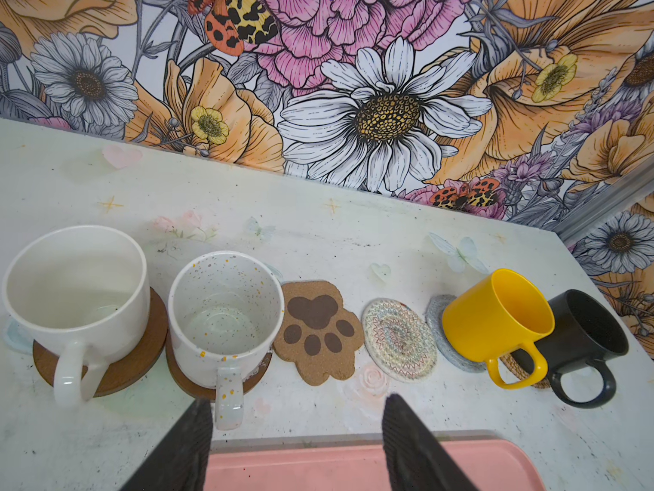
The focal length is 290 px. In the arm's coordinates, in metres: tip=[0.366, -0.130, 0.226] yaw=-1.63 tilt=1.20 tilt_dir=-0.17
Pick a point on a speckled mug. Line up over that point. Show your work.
Speckled mug: pixel (225, 313)
Going straight down, the gripper lands at: (225, 482)
Offset right in the picture ≈ -0.024 m
Offset up in the picture ≈ 0.135 m
Picture right, in the arm's axes = (cos(yaw), sin(yaw)) = (cos(-1.63), sin(-1.63)) = (-0.059, -0.998)
Picture up, in the arm's axes = (-sin(yaw), cos(yaw)) = (0.998, -0.059)
Move = offset right × picture right + offset up × picture up = -0.024 × (-0.059, -0.998) + 0.135 × (0.998, -0.059) = (0.136, 0.016) m
Target = tip + move = (0.366, -0.130) + (0.136, 0.016) = (0.502, -0.114) m
Distance to move = √(0.136² + 0.016²) = 0.137 m
Lined up already (within 0.02 m)? 0.137 ≥ 0.02, so no
